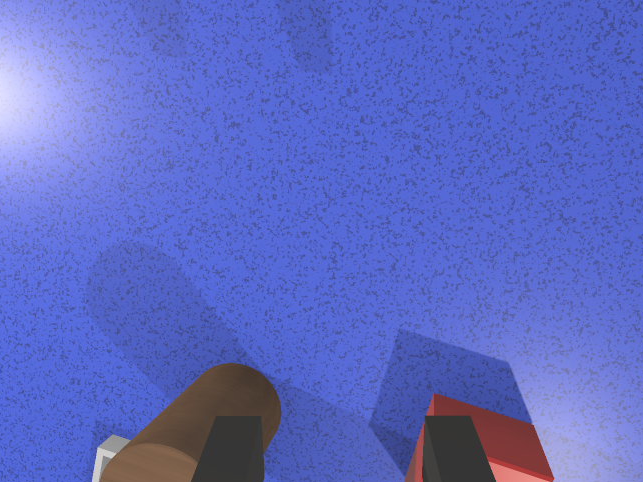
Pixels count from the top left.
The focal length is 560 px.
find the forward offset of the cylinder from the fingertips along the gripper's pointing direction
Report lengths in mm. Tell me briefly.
Around 60 mm forward.
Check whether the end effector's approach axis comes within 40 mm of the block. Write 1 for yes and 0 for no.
0
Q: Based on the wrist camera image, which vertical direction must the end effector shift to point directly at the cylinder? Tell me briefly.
Down, in the camera frame.
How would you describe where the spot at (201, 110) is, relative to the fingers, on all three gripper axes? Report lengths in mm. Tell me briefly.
69 mm left, 74 mm up and 164 mm forward, gripper frame.
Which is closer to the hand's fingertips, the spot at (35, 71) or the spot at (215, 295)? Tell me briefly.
Closest is the spot at (215, 295).
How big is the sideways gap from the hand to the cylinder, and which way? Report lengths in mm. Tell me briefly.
Around 62 mm left.
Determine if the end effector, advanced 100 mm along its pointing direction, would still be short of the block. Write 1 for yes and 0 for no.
0
